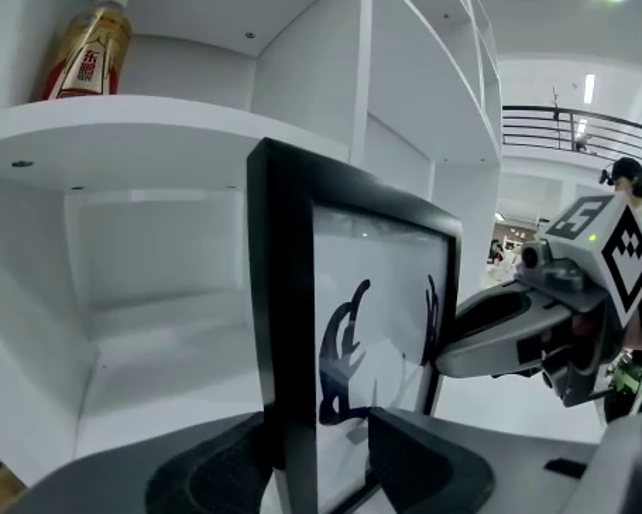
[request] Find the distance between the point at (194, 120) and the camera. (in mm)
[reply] The camera is 92mm from the point at (194, 120).
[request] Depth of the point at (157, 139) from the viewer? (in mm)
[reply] Around 99mm.
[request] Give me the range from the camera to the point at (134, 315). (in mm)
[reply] I'd say 249mm.
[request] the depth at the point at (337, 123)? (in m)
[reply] Maybe 0.171m.
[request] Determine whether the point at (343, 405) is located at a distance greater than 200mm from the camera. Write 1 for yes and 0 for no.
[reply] 0
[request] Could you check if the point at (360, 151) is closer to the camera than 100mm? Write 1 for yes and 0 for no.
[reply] 0
